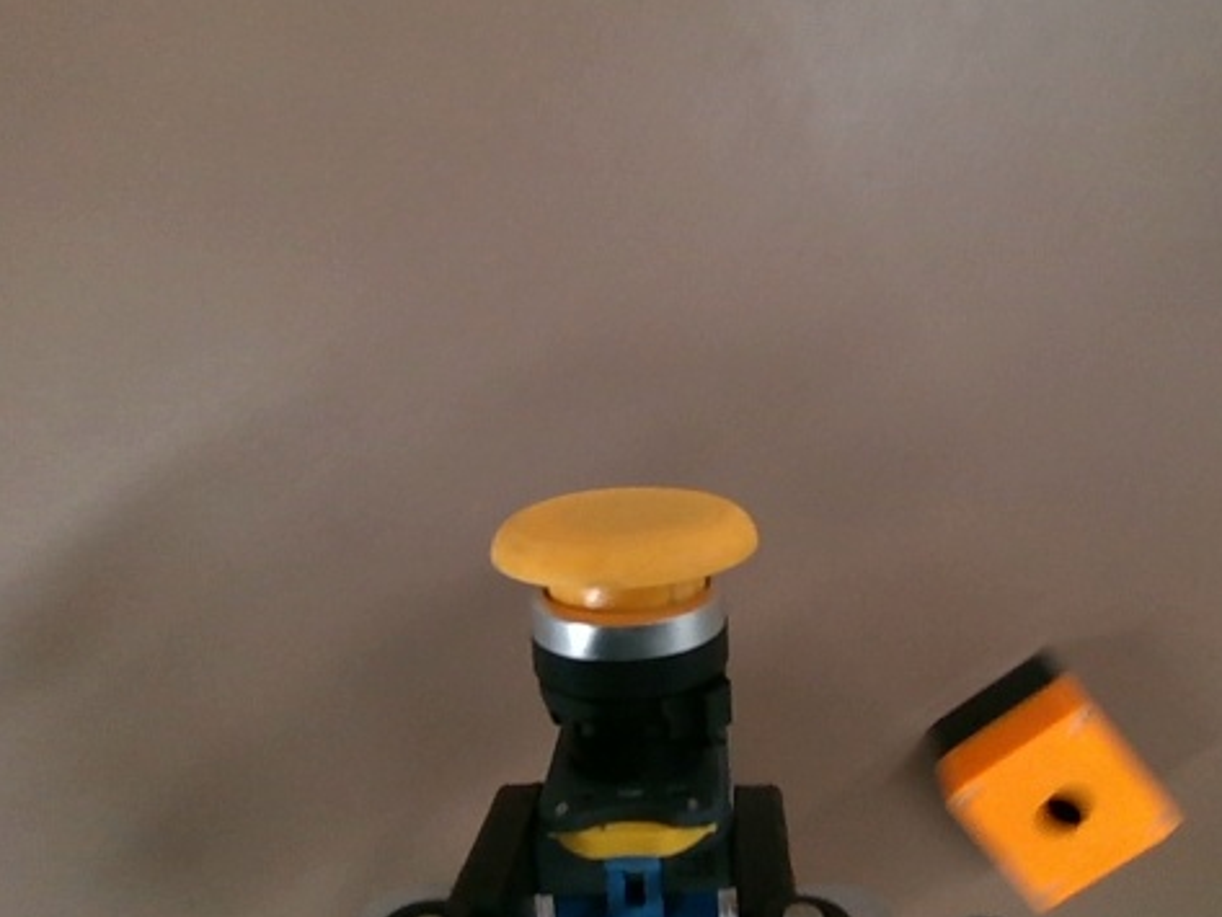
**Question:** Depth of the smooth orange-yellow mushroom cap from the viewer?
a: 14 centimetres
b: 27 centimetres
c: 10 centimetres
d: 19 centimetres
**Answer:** a: 14 centimetres

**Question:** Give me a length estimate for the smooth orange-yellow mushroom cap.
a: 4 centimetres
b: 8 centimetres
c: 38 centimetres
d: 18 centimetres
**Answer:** a: 4 centimetres

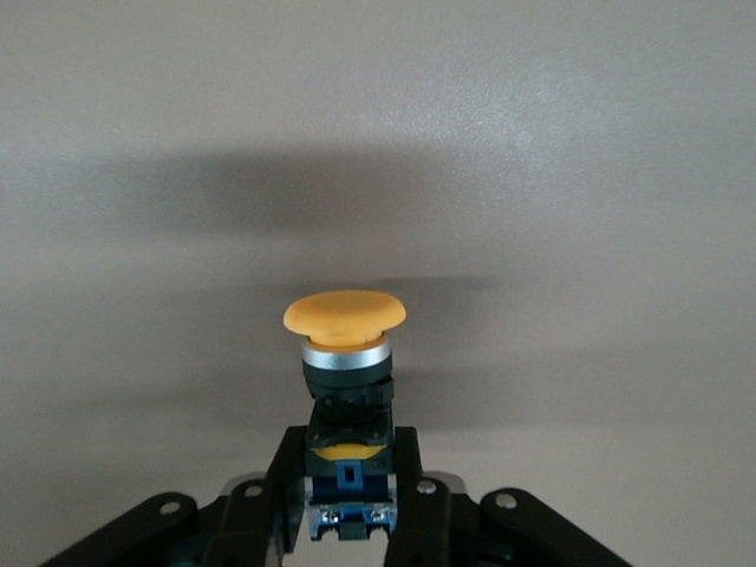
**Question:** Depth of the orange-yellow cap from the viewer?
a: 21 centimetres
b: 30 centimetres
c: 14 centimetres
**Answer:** c: 14 centimetres

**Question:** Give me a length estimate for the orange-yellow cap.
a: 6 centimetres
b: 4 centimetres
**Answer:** b: 4 centimetres

